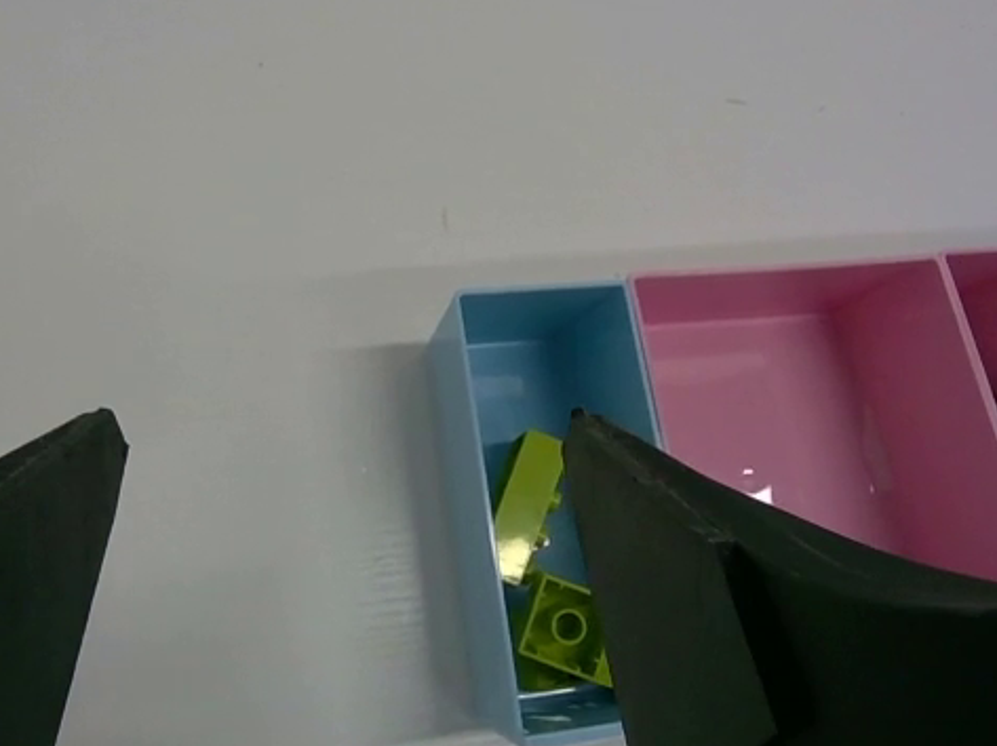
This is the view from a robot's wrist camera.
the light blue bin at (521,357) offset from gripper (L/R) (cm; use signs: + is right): 7.7
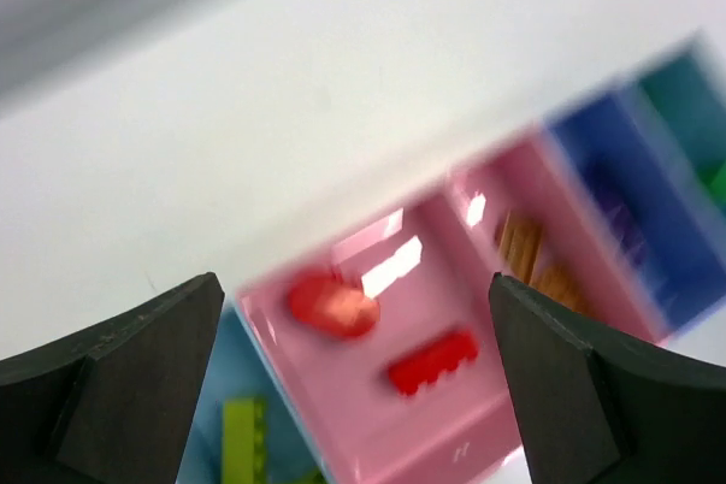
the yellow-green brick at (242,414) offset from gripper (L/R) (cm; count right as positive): -7.6
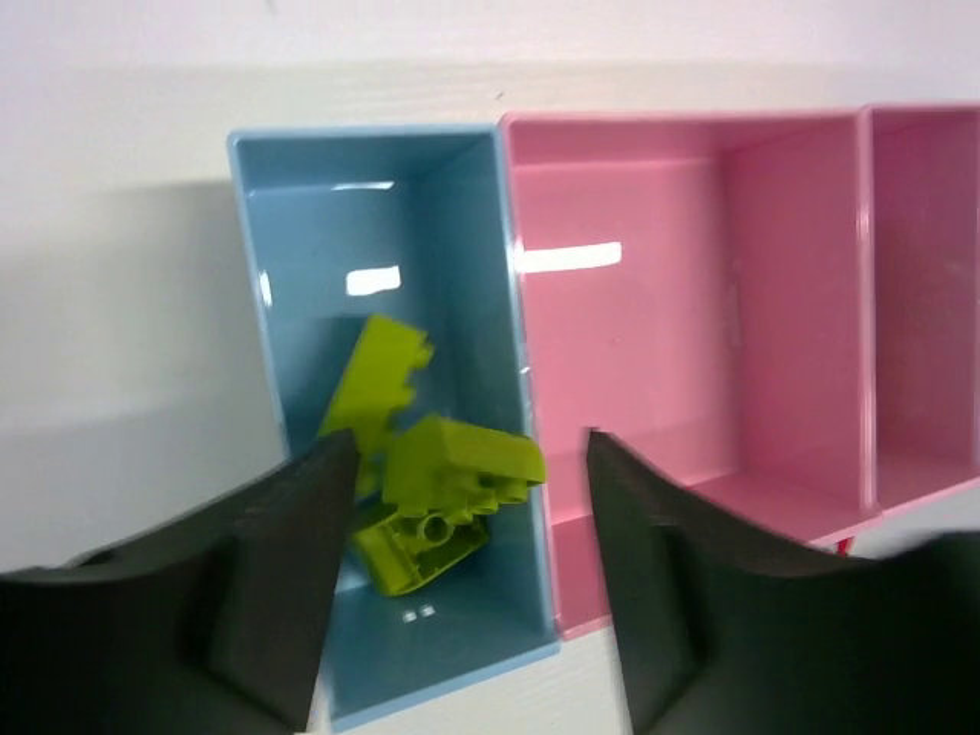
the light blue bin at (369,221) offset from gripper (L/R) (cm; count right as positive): -4.0
